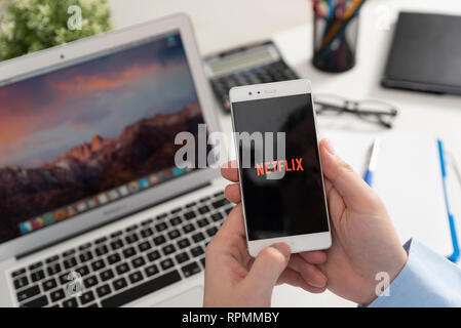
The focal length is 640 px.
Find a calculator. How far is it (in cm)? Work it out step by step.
Pixel: (245, 69)
Endpoints: (208, 78), (282, 59)
Apparent size = √((282 − 208)² + (78 − 59)²) = 76 px
Real size ≈ 10.7 cm
Depth = focal length × real size / apparent size = 640 × 10.7 / 76 = 90.1 cm
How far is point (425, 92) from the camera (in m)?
0.867
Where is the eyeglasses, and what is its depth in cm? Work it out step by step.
Pixel: (357, 109)
Endpoints: (314, 101), (396, 115)
Apparent size = √((396 − 314)² + (115 − 101)²) = 83 px
Real size ≈ 11.1 cm
Depth = focal length × real size / apparent size = 640 × 11.1 / 83 = 85.6 cm
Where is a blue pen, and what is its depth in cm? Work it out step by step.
Pixel: (372, 162)
Endpoints: (368, 183), (378, 138)
Apparent size = √((378 − 368)² + (183 − 138)²) = 46 px
Real size ≈ 5.4 cm
Depth = focal length × real size / apparent size = 640 × 5.4 / 46 = 75.1 cm
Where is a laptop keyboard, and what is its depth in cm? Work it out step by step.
Pixel: (126, 259)
Endpoints: (17, 300), (231, 208)
Apparent size = √((231 − 17)² + (300 − 208)²) = 233 px
Real size ≈ 26.0 cm
Depth = focal length × real size / apparent size = 640 × 26.0 / 233 = 71.4 cm
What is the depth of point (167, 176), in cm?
77.4
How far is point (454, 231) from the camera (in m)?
0.715
